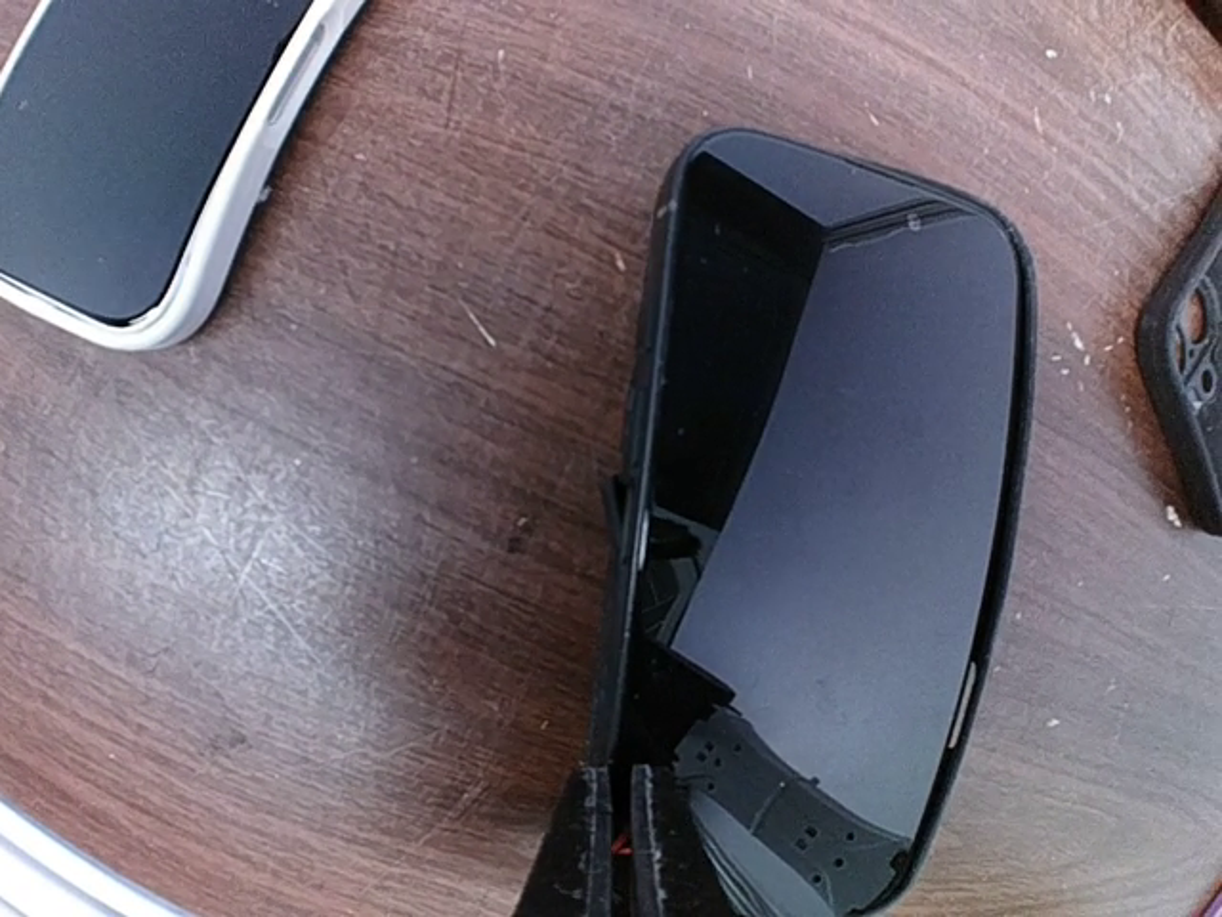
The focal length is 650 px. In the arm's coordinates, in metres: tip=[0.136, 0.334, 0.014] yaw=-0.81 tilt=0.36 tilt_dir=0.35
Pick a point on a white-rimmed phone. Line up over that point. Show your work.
White-rimmed phone: at (149, 109)
Spot straight below the gripper: (621, 765)
Offset right in the image ~ -0.072 m
Offset up in the image ~ 0.110 m
Image right, in the arm's axes = (cos(yaw), sin(yaw)) = (cos(-0.81), sin(-0.81)) = (0.689, -0.724)
Image up, in the arm's axes = (-sin(yaw), cos(yaw)) = (0.724, 0.689)
Move = offset right * image right + offset up * image up = -0.072 * (0.689, -0.724) + 0.110 * (0.724, 0.689) = (0.030, 0.128) m
New position = tip + move = (0.136, 0.334) + (0.030, 0.128) = (0.166, 0.462) m
Distance to move = sqrt(0.030**2 + 0.128**2) = 0.131 m
Lined up before the move (within 0.02 m)? 0.131 >= 0.02, so no
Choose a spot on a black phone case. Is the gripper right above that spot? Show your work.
Black phone case: at (1177, 333)
Spot straight below the gripper: (621, 765)
Offset right in the image ~ 0.135 m
Offset up in the image ~ 0.078 m
Image right, in the arm's axes = (cos(yaw), sin(yaw)) = (cos(-0.81), sin(-0.81)) = (0.689, -0.724)
Image up, in the arm's axes = (-sin(yaw), cos(yaw)) = (0.724, 0.689)
Move = offset right * image right + offset up * image up = 0.135 * (0.689, -0.724) + 0.078 * (0.724, 0.689) = (0.149, -0.044) m
New position = tip + move = (0.136, 0.334) + (0.149, -0.044) = (0.285, 0.290) m
Distance to move = sqrt(0.149**2 + (-0.044)**2) = 0.155 m
Lined up (within 0.02 m)? 0.155 >= 0.02, so no
